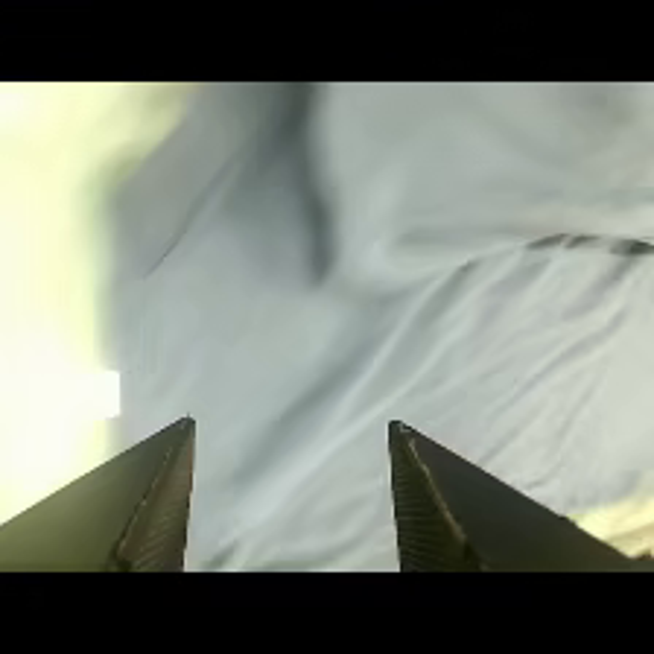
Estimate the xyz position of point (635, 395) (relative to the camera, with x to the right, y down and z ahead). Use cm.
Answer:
(24.0, 4.2, 51.0)

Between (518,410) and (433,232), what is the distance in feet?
0.550

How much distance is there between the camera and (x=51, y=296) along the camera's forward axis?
0.654 feet

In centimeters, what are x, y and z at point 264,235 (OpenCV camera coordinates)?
(-1.3, -3.4, 23.3)

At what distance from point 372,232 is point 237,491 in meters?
0.121

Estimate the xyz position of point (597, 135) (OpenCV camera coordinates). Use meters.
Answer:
(0.133, -0.092, 0.319)

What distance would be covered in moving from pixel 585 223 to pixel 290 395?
180mm

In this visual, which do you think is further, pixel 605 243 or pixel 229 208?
pixel 605 243

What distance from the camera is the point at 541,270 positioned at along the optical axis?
347 mm

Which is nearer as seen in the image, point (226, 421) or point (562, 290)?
point (226, 421)

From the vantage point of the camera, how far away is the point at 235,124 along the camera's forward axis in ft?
0.679

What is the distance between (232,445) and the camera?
277 millimetres

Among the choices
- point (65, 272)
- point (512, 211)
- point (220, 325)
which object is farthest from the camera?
point (512, 211)

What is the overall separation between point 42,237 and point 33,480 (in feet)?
0.280

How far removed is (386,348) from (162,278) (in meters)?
0.119

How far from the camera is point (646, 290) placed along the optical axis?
43.3cm

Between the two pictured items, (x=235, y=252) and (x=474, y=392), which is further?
(x=474, y=392)

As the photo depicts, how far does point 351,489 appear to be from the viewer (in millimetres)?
346

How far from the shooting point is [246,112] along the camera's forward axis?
0.207 metres

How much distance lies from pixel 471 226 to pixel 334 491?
140mm

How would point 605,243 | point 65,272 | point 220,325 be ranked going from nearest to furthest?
point 65,272 < point 220,325 < point 605,243

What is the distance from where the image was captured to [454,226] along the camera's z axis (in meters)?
0.290

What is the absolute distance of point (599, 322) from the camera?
1.367ft
